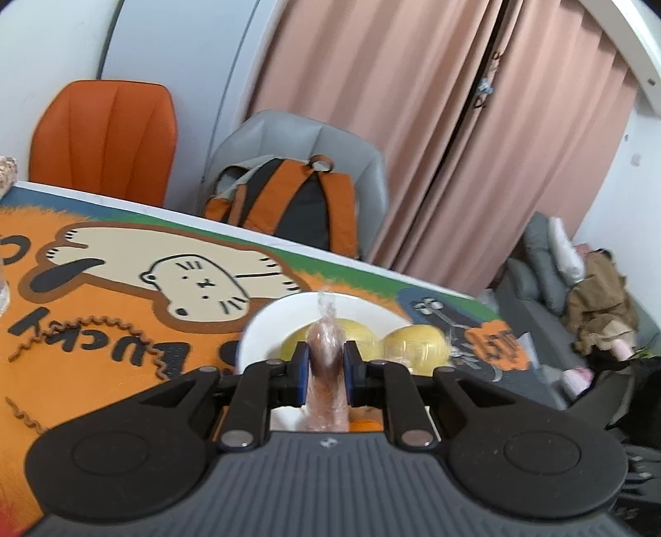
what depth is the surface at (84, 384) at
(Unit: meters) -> 0.166m, roughly.
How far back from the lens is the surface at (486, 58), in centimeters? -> Close to 115.4cm.
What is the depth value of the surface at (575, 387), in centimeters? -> About 80.2cm.
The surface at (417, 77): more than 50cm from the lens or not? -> yes
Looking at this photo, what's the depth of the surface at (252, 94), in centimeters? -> I'd estimate 119.2cm.
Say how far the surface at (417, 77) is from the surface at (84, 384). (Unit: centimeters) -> Somewhere around 159.7cm.
